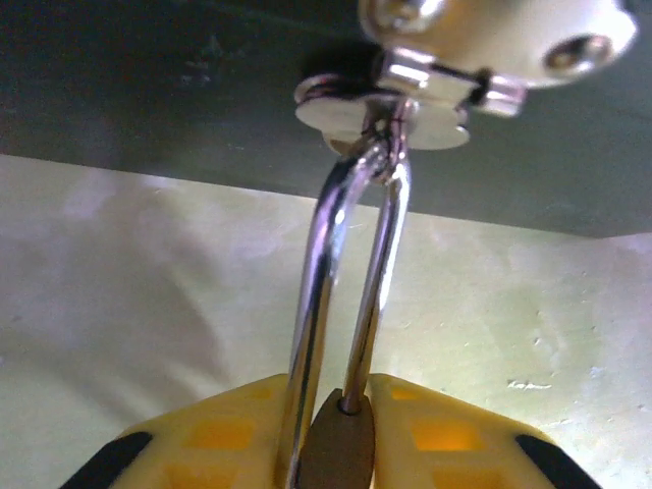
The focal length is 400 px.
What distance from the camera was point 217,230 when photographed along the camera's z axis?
0.100 m

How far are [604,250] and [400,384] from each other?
0.104 m

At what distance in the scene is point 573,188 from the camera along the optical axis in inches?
3.14

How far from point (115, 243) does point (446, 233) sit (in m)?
0.089

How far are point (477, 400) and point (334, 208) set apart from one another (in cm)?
9.7

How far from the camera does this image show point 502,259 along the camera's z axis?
125 millimetres

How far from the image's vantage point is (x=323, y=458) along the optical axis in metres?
0.063

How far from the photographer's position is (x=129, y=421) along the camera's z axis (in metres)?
0.090

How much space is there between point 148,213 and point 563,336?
5.13 inches

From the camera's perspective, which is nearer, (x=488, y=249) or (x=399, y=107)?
(x=399, y=107)

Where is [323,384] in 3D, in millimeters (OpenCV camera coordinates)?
(-1, 36, 104)

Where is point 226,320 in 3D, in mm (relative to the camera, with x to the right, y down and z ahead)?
(-24, 19, 98)

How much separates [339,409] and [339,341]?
3.1 centimetres

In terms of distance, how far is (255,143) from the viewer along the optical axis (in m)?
0.067

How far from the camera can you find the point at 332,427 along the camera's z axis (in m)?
0.070

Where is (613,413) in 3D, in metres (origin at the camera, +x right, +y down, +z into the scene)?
(0.096, 0.057, 0.133)

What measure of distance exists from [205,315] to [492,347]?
0.277 ft

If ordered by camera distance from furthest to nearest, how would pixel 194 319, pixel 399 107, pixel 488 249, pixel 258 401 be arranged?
pixel 488 249
pixel 194 319
pixel 258 401
pixel 399 107

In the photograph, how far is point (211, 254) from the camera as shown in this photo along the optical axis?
99 millimetres

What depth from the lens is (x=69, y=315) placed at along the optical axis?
8.8 centimetres

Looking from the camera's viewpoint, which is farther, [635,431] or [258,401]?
[635,431]

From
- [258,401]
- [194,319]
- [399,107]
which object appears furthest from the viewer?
[194,319]
